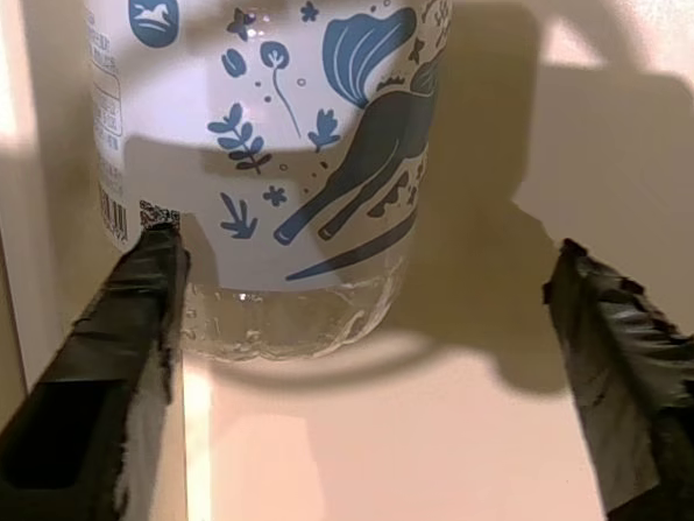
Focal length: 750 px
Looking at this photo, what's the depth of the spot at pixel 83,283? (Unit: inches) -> 6.4 in.
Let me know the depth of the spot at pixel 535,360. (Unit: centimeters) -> 20.6 cm.
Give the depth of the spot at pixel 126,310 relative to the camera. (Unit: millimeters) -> 105 mm.
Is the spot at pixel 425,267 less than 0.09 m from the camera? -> No.
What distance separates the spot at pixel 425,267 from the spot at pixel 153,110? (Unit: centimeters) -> 9.3 cm.
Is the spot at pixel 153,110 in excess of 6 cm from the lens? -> Yes.
